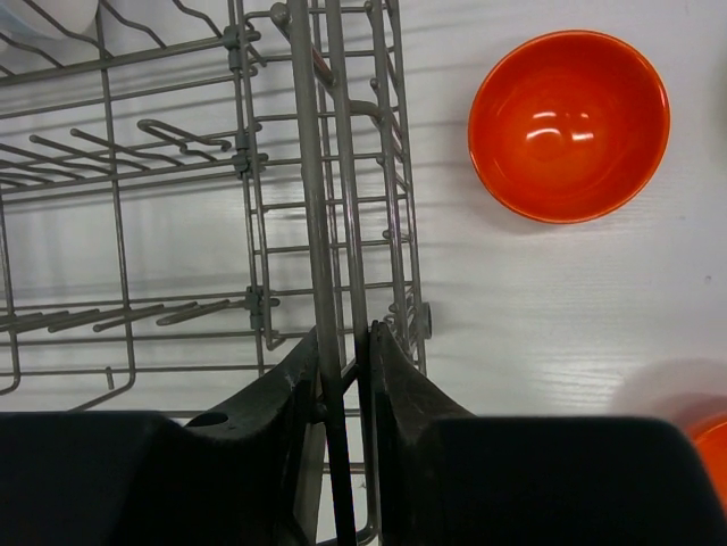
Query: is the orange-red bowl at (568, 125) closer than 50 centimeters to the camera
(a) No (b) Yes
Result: (b) Yes
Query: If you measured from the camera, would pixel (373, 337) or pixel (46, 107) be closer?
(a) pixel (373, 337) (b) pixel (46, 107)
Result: (a) pixel (373, 337)
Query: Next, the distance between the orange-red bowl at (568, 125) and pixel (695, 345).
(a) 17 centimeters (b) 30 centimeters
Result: (a) 17 centimeters
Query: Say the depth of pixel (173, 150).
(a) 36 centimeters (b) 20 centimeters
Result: (a) 36 centimeters
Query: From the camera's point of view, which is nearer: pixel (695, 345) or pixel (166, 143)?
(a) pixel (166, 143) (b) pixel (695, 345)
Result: (b) pixel (695, 345)
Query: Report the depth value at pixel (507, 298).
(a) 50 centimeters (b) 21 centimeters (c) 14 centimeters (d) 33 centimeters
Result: (d) 33 centimeters
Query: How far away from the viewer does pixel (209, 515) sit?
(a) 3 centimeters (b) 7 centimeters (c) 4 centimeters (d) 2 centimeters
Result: (c) 4 centimeters
